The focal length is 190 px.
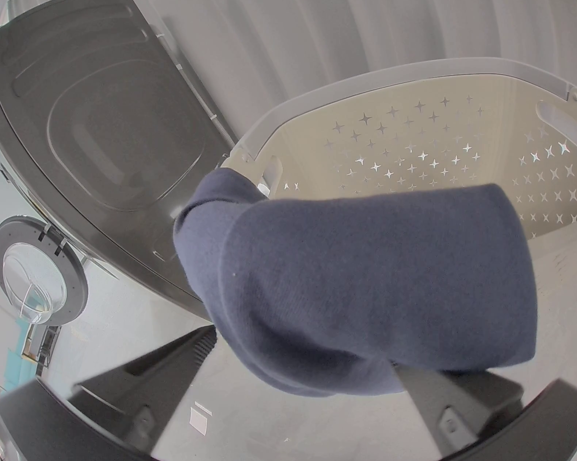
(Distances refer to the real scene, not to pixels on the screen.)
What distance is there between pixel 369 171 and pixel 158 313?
84.4cm

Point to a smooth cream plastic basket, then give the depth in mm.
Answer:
(453,120), 191 mm

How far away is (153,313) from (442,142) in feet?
3.286

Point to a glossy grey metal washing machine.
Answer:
[103, 120]

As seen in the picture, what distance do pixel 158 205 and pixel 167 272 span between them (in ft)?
0.392

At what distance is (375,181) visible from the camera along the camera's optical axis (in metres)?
0.298

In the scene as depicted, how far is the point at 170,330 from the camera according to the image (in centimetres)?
53.9

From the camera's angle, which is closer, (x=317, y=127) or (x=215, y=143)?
(x=317, y=127)

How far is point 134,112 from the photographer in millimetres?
244

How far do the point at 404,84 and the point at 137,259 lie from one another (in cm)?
46.4

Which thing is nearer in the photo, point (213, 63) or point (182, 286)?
point (182, 286)

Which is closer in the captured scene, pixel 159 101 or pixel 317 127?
pixel 317 127

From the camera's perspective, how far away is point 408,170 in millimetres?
270

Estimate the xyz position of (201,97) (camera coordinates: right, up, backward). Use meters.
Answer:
(-0.217, 0.330, -0.387)

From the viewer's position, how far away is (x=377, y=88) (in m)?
0.193

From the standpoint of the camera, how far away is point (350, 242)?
0.048 metres

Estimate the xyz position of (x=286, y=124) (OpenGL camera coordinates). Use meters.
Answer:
(-0.003, 0.140, -0.230)

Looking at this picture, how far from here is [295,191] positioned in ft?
0.839

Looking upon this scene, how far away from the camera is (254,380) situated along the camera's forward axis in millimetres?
339
